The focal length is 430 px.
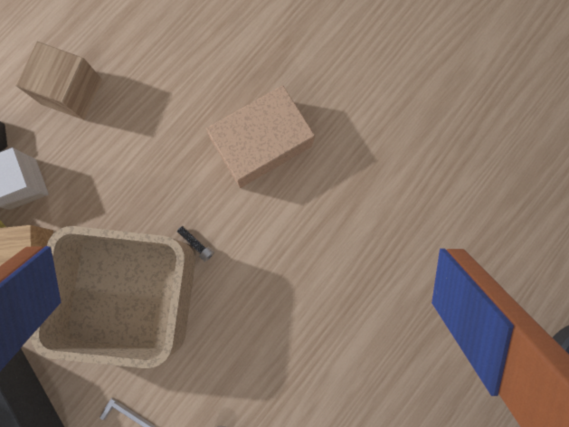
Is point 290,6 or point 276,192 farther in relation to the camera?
point 290,6

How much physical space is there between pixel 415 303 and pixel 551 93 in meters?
0.246

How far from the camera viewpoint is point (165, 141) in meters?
0.400

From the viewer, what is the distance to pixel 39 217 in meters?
0.386

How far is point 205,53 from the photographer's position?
0.413m

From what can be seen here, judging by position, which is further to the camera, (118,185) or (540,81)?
(540,81)

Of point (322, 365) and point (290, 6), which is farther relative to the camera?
point (290, 6)

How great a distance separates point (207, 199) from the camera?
1.291 feet

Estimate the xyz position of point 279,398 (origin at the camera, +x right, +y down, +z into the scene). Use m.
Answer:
(-0.004, 0.160, 0.372)

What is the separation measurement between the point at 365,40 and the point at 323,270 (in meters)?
0.228

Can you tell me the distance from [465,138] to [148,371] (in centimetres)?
35.9

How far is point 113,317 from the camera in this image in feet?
1.225

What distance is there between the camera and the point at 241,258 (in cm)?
38.7

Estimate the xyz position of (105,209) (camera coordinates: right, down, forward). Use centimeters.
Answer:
(-16.2, -0.4, 38.9)

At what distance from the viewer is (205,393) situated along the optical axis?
1.215 ft

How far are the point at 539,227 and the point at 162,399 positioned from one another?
374 millimetres

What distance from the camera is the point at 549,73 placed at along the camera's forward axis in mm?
422
